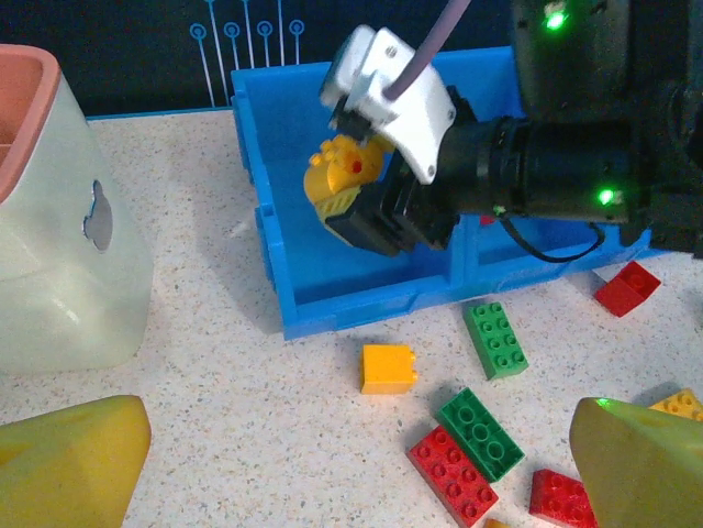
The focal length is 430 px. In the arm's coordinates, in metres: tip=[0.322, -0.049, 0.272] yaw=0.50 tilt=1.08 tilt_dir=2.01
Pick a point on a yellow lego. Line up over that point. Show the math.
Yellow lego: at (387, 363)
Going straight down, the gripper lands at: (319, 513)
Error right in the image ≈ 0.048 m
Error up in the image ≈ 0.104 m
Image right, in the arm's axes = (cos(yaw), sin(yaw)) = (cos(0.50), sin(0.50)) = (0.878, 0.479)
Image up, in the arm's axes = (-sin(yaw), cos(yaw)) = (-0.479, 0.878)
Move = error right × image right + error up × image up = 0.048 × (0.878, 0.479) + 0.104 × (-0.479, 0.878) = (-0.008, 0.114) m
Goal = tip + move = (0.322, -0.049) + (-0.008, 0.114) = (0.314, 0.065) m
Length of the move = √((-0.008)² + 0.114²) = 0.114 m
Already lined up (within 0.02 m)? 0.114 ≥ 0.02, so no
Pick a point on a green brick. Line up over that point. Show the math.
Green brick: at (487, 444)
Going straight down, the gripper lands at: (319, 513)
Error right in the image ≈ 0.125 m
Error up in the image ≈ 0.047 m
Image right, in the arm's axes = (cos(yaw), sin(yaw)) = (cos(0.50), sin(0.50)) = (0.878, 0.479)
Image up, in the arm's axes = (-sin(yaw), cos(yaw)) = (-0.479, 0.878)
Move = error right × image right + error up × image up = 0.125 × (0.878, 0.479) + 0.047 × (-0.479, 0.878) = (0.087, 0.101) m
Goal = tip + move = (0.322, -0.049) + (0.087, 0.101) = (0.409, 0.052) m
Length of the move = √(0.087² + 0.101²) = 0.133 m
Already lined up (within 0.02 m)? 0.133 ≥ 0.02, so no
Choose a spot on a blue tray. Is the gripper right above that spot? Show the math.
Blue tray: at (333, 286)
Going straight down, the gripper lands at: (319, 513)
Error right in the image ≈ 0.003 m
Error up in the image ≈ 0.187 m
Image right, in the arm's axes = (cos(yaw), sin(yaw)) = (cos(0.50), sin(0.50)) = (0.878, 0.479)
Image up, in the arm's axes = (-sin(yaw), cos(yaw)) = (-0.479, 0.878)
Move = error right × image right + error up × image up = 0.003 × (0.878, 0.479) + 0.187 × (-0.479, 0.878) = (-0.087, 0.166) m
Goal = tip + move = (0.322, -0.049) + (-0.087, 0.166) = (0.235, 0.117) m
Length of the move = √((-0.087)² + 0.166²) = 0.187 m
Lined up (within 0.02 m)? 0.187 ≥ 0.02, so no
